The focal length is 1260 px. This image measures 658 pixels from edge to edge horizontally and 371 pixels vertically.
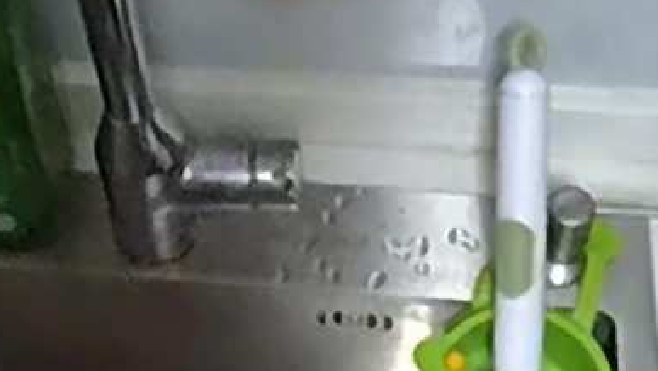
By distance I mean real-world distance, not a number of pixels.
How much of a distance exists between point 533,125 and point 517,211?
0.049m

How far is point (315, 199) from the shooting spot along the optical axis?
0.789 metres

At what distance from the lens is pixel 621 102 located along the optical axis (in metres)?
0.795

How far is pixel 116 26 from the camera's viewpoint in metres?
0.619

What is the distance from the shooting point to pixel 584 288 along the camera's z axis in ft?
2.460

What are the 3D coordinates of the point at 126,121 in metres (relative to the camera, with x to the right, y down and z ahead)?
(-0.109, -0.034, 0.674)

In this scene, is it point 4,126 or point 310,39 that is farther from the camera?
point 310,39

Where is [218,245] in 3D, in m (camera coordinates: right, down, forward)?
(-0.068, 0.037, 0.772)

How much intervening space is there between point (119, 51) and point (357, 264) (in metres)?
0.207

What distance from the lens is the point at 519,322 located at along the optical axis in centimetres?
71.6

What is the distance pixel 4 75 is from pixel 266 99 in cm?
19.4

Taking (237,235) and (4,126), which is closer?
(4,126)

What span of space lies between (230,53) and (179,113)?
5.8 cm

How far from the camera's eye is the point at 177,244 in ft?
2.512

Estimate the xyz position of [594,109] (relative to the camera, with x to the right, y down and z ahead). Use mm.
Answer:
(165, -47, 795)

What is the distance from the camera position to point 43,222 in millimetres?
760

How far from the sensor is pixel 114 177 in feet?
2.271

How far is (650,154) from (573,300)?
0.104 metres

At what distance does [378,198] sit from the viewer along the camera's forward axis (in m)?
0.806

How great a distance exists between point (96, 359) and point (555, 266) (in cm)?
31.9
